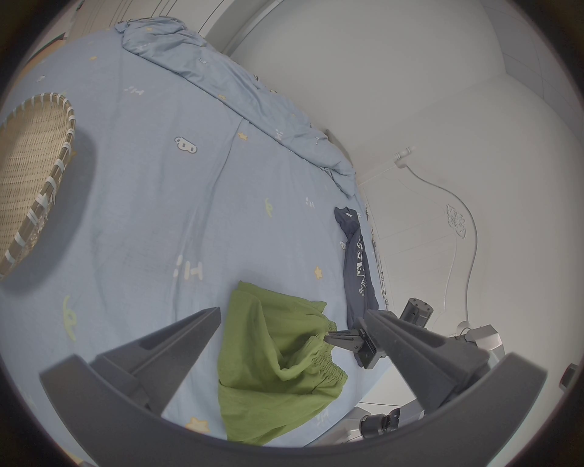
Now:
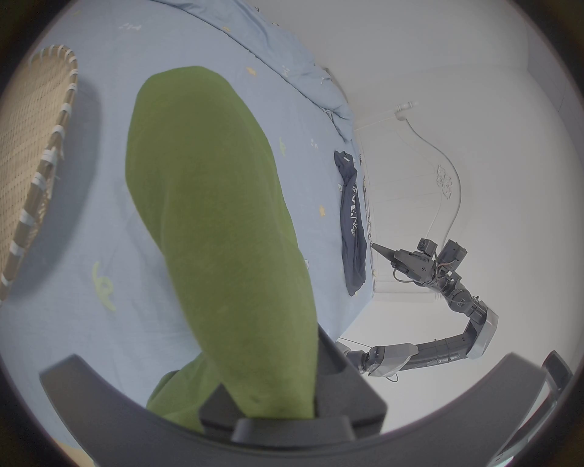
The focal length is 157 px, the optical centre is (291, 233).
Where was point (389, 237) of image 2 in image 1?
[406, 291]
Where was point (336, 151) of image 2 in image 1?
[336, 208]
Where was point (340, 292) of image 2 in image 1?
[346, 364]
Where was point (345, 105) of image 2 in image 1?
[343, 162]
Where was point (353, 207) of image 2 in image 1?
[360, 264]
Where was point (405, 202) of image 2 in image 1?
[418, 251]
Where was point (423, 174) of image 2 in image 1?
[433, 217]
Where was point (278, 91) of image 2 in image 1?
[269, 153]
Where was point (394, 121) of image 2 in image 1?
[395, 169]
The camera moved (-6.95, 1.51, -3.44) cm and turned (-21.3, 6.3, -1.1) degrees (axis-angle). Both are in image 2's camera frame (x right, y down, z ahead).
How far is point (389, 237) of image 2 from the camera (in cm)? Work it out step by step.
Same point in image 1: (406, 291)
Lens distortion: too large to triangulate
Depth by eye: about 92.6 cm
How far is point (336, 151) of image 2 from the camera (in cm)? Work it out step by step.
Same point in image 1: (336, 208)
Lens distortion: too large to triangulate
Depth by eye: about 65.3 cm
